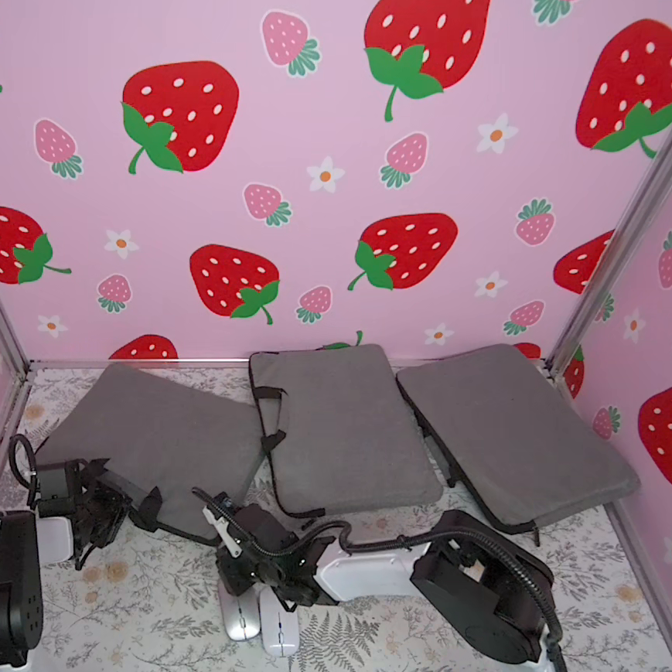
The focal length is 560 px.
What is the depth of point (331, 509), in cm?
98.5
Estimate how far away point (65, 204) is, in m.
0.978
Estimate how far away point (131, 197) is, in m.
0.966
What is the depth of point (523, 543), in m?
0.963
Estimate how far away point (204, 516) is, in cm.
96.3
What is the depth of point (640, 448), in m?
1.006
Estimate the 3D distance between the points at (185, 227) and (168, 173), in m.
0.109
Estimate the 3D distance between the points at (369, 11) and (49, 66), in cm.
46.4
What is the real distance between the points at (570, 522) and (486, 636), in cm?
58.6
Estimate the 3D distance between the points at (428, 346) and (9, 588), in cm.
100.1
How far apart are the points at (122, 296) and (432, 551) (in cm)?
82.5
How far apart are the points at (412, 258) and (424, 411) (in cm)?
29.5
